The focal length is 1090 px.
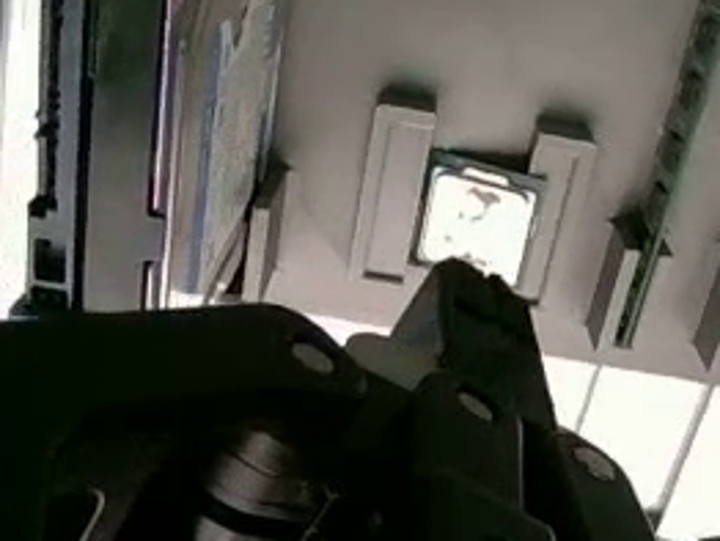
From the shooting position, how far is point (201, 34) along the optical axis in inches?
7.69

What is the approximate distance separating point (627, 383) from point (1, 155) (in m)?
0.219

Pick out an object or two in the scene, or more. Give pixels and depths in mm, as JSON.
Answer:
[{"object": "disk", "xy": [166, 72], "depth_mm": 182}, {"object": "memory stick", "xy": [710, 45], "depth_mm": 302}]

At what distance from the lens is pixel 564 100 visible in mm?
327

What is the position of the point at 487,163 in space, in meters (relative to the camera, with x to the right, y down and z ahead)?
(0.039, -0.032, 0.335)

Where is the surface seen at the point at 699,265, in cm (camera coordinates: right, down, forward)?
(10.7, -0.1, 34.2)

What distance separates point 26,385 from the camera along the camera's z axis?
9.1cm

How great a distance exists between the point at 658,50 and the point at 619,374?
0.363 ft

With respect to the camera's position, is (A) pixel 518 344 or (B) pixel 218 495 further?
(A) pixel 518 344

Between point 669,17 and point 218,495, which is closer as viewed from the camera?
point 218,495

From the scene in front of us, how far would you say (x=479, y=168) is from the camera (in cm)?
33.1

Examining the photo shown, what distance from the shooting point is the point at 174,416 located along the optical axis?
0.327 ft

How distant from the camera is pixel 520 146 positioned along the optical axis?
33.3 cm

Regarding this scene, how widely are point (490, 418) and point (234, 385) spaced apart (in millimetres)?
33

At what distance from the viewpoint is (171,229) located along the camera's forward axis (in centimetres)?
19.5

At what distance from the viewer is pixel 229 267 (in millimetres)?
288

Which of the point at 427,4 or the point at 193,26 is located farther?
the point at 427,4
